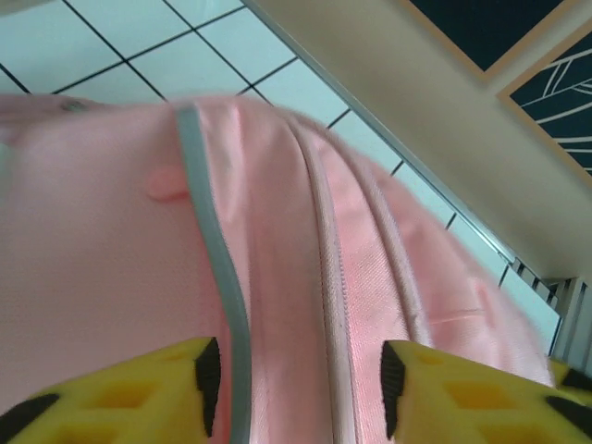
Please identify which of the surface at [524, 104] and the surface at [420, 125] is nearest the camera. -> The surface at [524, 104]
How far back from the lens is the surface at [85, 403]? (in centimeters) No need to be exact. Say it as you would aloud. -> Six centimetres
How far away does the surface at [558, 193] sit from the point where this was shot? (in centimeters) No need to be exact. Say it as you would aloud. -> Forty-eight centimetres
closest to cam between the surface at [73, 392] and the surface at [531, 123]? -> The surface at [73, 392]
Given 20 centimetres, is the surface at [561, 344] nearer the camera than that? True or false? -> False
